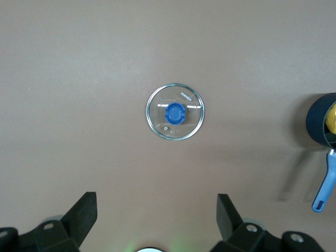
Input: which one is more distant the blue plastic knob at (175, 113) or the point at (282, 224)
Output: point at (282, 224)
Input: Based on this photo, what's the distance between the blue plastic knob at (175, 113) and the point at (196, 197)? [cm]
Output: 29.7
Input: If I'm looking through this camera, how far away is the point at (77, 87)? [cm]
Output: 62.0
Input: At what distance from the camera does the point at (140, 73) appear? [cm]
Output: 60.6
